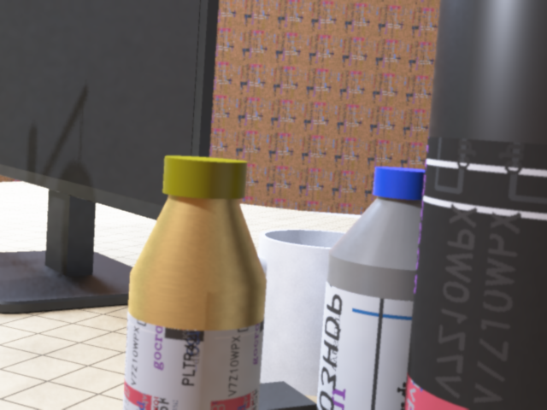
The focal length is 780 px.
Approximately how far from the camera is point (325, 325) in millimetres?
373

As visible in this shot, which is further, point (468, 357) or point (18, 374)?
point (18, 374)

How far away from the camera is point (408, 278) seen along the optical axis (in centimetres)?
34.3

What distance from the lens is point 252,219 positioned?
4.320 ft

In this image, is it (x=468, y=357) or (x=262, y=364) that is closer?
(x=468, y=357)

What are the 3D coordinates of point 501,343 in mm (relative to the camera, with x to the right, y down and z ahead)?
(75, 46, 259)

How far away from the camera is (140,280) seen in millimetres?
273

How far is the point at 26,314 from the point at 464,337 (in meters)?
0.420

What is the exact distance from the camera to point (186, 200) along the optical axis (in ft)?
0.902

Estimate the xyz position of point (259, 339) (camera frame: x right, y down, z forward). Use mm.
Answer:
(-5, 49, 283)

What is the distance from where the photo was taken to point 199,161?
10.65 inches

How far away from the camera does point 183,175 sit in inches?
10.73

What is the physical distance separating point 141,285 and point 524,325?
0.129 metres

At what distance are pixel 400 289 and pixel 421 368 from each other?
0.203ft

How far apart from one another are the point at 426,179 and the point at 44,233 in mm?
801

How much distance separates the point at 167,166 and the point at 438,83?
0.102 meters

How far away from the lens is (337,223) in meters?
1.353

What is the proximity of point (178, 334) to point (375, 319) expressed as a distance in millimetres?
112

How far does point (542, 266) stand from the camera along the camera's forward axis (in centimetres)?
25.2

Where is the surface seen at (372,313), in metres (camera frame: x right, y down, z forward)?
(0.044, 0.048, 0.348)
